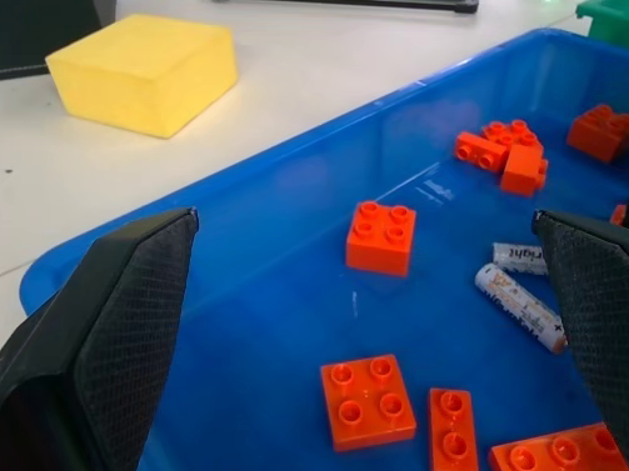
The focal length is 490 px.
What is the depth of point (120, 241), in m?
0.077
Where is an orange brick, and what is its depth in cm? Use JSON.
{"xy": [369, 410], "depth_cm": 18.2}
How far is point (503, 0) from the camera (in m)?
0.578
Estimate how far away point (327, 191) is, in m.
0.254
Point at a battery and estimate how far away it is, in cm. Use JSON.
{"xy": [544, 325], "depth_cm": 20.8}
